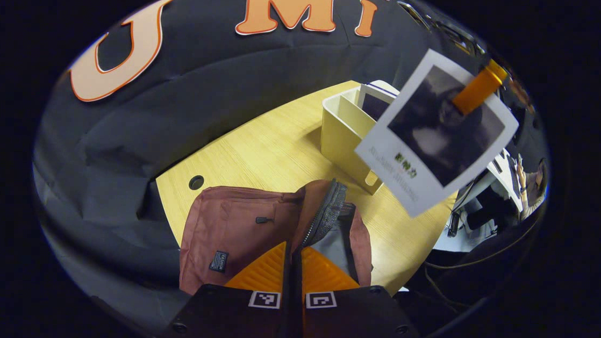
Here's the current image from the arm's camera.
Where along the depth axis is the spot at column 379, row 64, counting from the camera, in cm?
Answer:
82 cm
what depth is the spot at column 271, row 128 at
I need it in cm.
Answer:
63 cm
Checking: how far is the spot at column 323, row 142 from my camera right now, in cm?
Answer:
51 cm
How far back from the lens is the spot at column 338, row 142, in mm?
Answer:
449 mm
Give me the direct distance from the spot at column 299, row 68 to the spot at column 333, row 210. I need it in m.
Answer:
0.61 m
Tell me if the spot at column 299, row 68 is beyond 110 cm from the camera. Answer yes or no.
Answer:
No
